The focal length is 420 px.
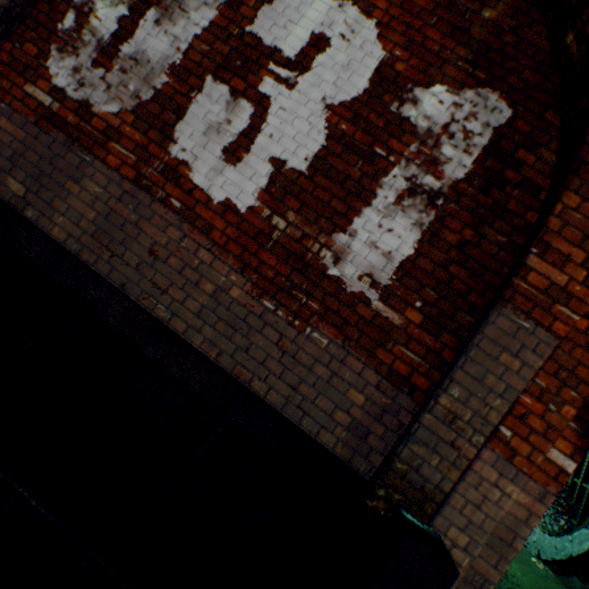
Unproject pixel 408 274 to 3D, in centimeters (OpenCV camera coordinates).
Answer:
(86, -15, 315)

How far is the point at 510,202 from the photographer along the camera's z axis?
3.13 metres

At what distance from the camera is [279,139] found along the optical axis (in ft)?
11.1

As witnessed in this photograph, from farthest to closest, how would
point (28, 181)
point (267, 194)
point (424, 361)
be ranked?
1. point (28, 181)
2. point (267, 194)
3. point (424, 361)

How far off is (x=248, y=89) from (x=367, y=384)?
2529 mm

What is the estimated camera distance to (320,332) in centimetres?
317

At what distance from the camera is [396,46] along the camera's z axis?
11.1ft

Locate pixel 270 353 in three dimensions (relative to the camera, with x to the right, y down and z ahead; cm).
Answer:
(-18, 45, 319)

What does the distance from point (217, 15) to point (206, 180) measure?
1426 mm

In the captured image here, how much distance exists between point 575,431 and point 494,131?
2278 millimetres

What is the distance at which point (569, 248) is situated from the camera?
2804mm

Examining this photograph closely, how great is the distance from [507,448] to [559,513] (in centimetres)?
747

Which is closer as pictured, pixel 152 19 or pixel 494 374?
pixel 494 374

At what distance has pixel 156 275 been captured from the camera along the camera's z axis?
11.0ft

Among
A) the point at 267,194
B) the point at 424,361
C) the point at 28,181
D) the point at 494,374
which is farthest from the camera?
the point at 28,181

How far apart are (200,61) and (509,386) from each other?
136 inches

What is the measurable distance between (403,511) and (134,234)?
9.34ft

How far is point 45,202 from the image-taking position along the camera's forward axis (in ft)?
11.6

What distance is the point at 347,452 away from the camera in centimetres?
304

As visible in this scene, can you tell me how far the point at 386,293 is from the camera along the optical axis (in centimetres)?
315

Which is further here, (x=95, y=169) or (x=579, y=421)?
(x=95, y=169)

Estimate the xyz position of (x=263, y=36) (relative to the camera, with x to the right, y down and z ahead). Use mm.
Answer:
(-251, -2115, 3501)

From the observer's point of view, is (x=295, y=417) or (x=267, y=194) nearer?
(x=295, y=417)
